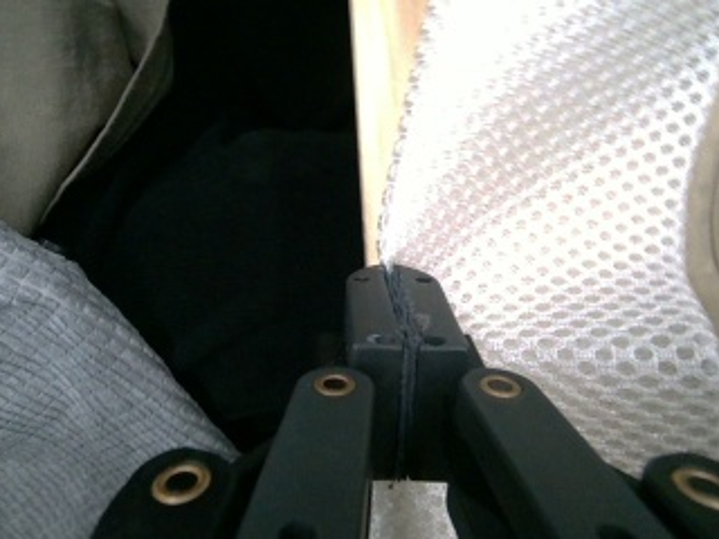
The point at column 392, row 151 or the point at column 223, row 23, farther from camera?
point at column 223, row 23

Is the point at column 196, row 387 less than 400 millimeters from the camera?
yes

From where this photo was taken, how far away is the point at column 257, row 329, in millimeters? Roughly is fine. Leave out the unit.
220

How far is the point at column 257, row 329 from the point at column 392, row 151, in millimeters? Roughly is fine. Leave out the unit.
128

Is the point at column 488, row 212 in excess of 300 millimeters from the lens?
no

